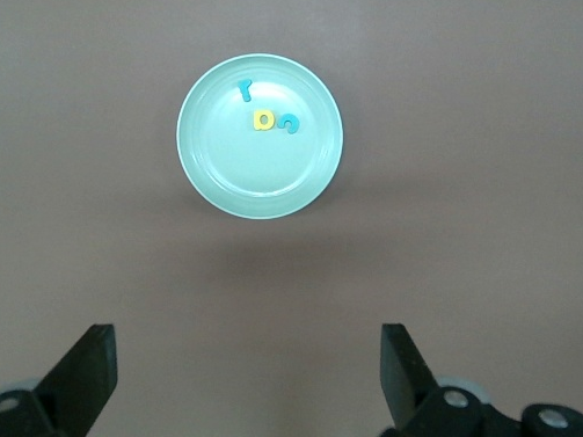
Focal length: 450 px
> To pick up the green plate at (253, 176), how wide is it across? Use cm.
The green plate at (253, 176) is approximately 20.0 cm in width.
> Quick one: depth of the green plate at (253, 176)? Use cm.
In this image, the depth of the green plate at (253, 176) is roughly 56.1 cm.
